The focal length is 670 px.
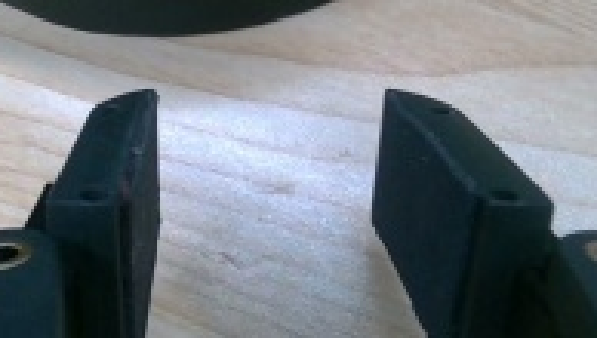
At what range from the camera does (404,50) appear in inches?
5.39

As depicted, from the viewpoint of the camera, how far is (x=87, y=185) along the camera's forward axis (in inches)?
2.89

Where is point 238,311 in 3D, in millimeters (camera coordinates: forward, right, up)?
(113, -10, -24)

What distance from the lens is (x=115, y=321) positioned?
0.243 ft

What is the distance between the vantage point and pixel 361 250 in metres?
0.12

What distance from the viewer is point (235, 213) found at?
12.1cm

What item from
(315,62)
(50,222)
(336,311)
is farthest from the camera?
(315,62)

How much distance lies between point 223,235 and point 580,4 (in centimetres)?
8.7

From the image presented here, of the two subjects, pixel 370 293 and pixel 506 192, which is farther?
pixel 370 293

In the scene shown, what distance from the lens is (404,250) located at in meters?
0.10

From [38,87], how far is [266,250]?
0.195 ft

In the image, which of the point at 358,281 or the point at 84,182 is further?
the point at 358,281

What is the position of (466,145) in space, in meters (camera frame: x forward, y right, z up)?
(0.085, 0.020, 0.003)

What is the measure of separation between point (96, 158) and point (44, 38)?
7.2 cm

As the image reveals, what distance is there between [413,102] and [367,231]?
3.0 centimetres

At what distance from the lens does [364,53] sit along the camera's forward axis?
0.14 m

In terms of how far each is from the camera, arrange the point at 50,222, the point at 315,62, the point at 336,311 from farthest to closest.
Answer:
1. the point at 315,62
2. the point at 336,311
3. the point at 50,222

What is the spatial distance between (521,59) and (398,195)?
0.06m

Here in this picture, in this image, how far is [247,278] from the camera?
115mm

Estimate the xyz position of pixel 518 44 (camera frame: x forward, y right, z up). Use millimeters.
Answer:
(138, 43, 25)

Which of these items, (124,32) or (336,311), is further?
(124,32)

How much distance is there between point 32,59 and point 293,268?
7.2 cm

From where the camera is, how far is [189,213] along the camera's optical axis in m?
0.12
